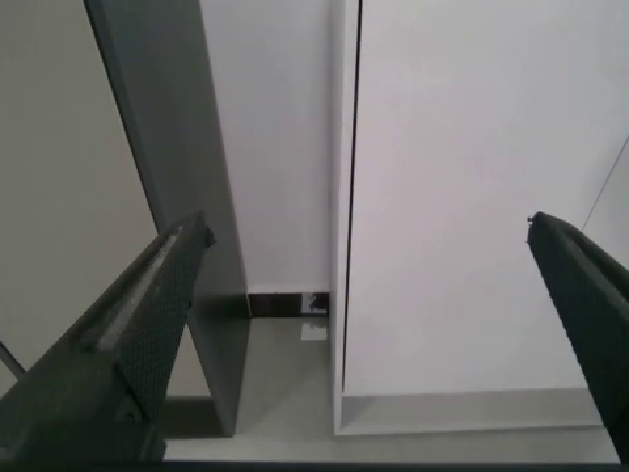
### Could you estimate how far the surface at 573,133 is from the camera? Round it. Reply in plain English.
Estimated at 0.30 m.

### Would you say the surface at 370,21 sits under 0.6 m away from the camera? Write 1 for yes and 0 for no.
1

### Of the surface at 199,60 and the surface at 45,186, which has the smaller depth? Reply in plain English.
The surface at 45,186 is closer to the camera.

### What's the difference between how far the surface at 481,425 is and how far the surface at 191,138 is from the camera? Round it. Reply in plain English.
Looks like 0.17 m.

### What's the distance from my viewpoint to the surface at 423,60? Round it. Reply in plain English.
I'd estimate 0.27 m.

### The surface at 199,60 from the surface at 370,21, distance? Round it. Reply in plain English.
Somewhere around 0.27 m.

